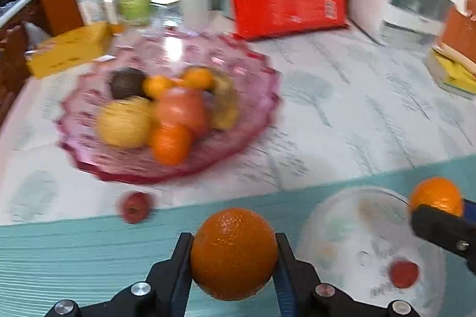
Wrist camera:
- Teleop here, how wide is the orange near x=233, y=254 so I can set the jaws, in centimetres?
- 3 cm
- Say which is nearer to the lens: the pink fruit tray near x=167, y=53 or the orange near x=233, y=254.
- The orange
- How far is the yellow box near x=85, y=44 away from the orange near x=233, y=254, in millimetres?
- 522 mm
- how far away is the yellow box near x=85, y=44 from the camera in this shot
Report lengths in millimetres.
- 416 mm
